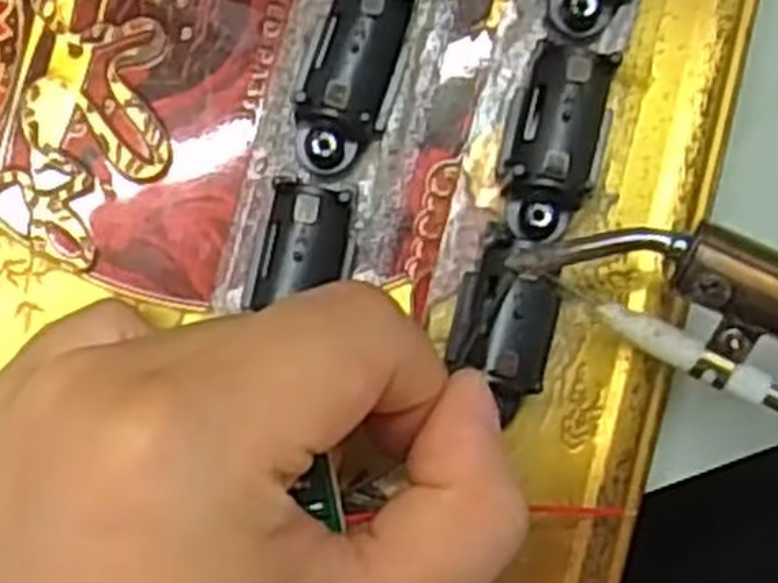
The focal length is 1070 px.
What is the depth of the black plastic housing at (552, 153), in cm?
19.1
